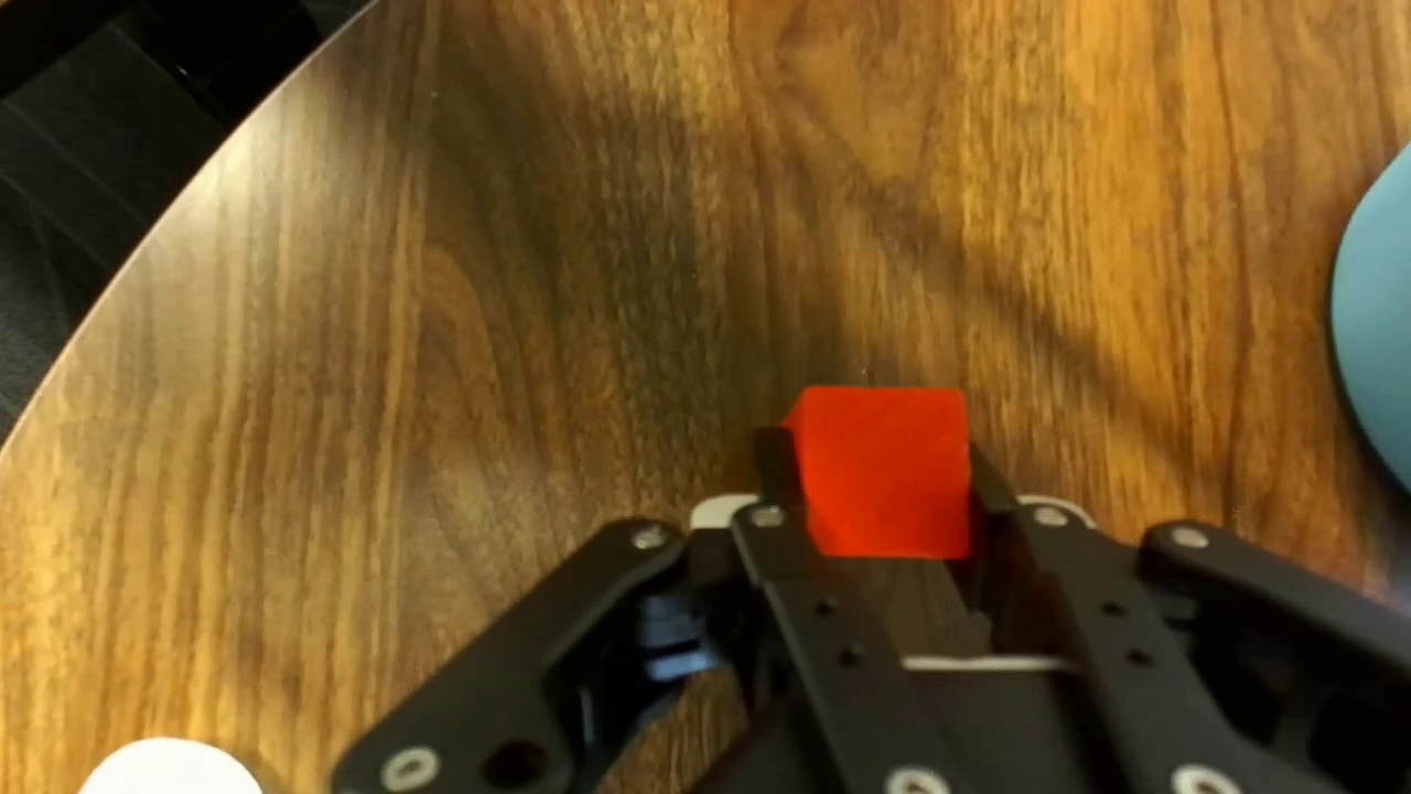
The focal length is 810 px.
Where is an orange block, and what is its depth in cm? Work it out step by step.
Position in the image: (879, 437)
Edges: (800, 473), (969, 473)
Span in the image = 969 - 800 = 169 px
Physical span: about 3.0 cm
Depth = focal length * physical span / span in the image = 810 * 3.0 / 169 = 14.4 cm
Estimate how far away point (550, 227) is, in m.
0.204
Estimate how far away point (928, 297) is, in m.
0.217
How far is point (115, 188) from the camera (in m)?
1.168
